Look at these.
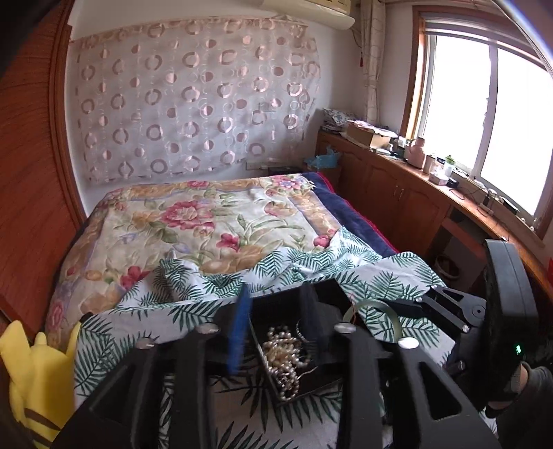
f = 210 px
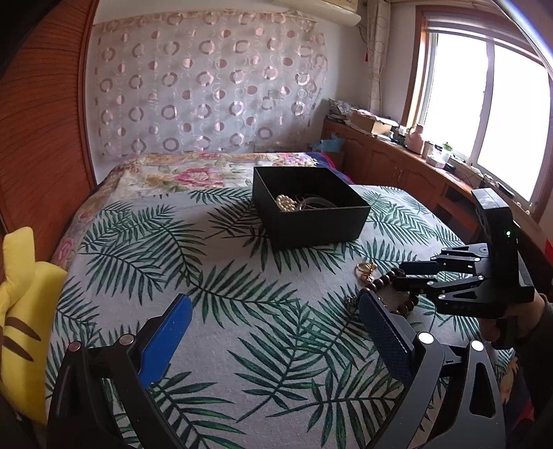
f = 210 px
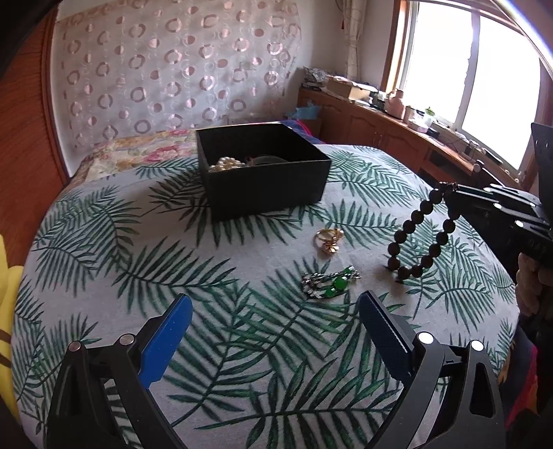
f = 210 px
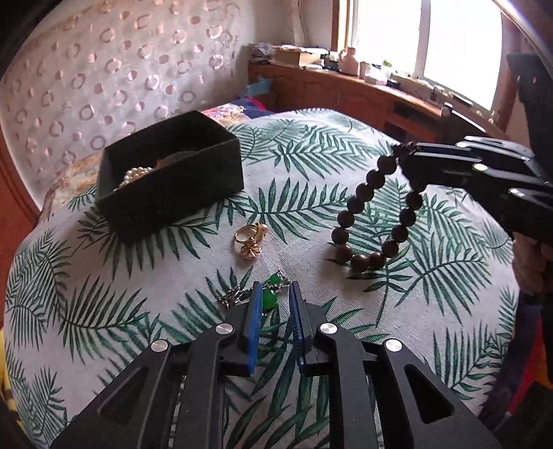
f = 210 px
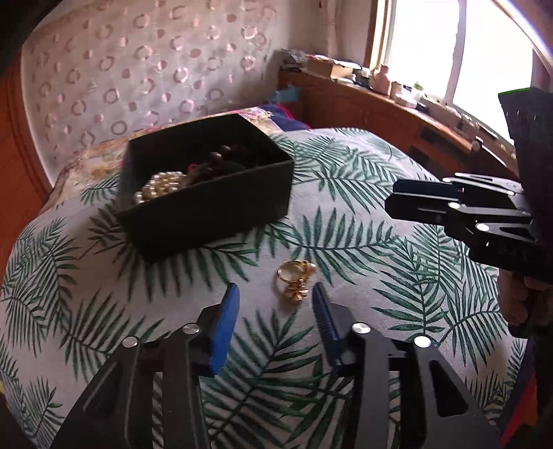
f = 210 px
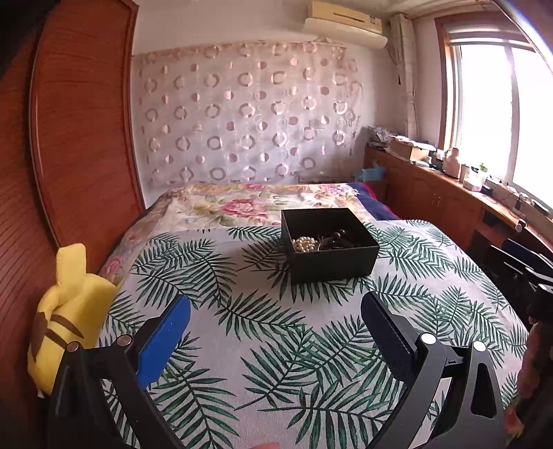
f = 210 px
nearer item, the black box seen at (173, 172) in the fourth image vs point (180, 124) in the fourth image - The black box seen at (173, 172) in the fourth image
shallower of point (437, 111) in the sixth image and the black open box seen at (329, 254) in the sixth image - The black open box seen at (329, 254) in the sixth image
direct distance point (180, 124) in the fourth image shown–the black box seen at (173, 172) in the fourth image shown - 4.9 inches
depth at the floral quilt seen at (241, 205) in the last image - 48.5 inches
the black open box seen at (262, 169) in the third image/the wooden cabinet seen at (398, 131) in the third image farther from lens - The wooden cabinet
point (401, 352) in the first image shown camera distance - 2.5 inches
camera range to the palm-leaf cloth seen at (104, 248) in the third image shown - 6.4 inches
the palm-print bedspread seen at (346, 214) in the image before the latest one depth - 7.7 inches
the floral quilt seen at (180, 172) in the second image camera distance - 41.7 inches
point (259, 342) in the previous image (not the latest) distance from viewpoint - 4.6 inches
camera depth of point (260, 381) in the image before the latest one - 4.0 inches
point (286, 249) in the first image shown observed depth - 30.0 inches
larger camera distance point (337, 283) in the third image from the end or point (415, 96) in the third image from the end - Point (415, 96) in the third image from the end
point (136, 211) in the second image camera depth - 11.2 inches
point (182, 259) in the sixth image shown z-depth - 13.4 inches
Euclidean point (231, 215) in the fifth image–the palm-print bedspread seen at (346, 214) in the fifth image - 4.3 inches
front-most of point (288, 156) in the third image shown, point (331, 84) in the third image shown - Point (288, 156) in the third image shown
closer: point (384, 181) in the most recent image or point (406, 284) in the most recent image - Point (406, 284) in the most recent image
